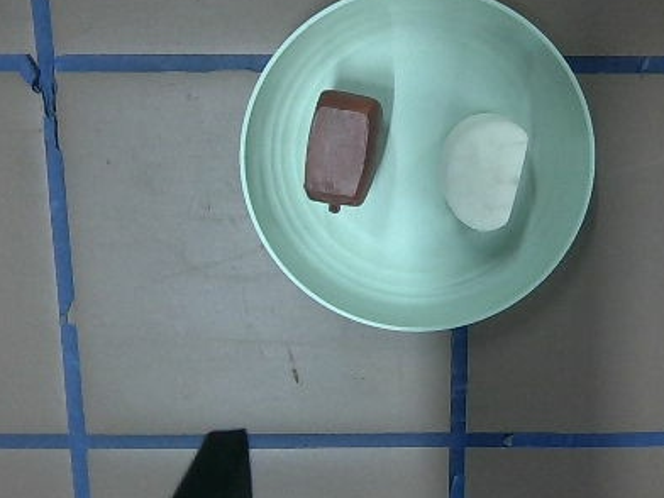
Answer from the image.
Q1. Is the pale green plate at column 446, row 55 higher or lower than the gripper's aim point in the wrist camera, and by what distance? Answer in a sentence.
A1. Move 8.8cm up.

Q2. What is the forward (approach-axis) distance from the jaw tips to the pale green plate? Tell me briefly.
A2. 30.0cm along the approach axis.

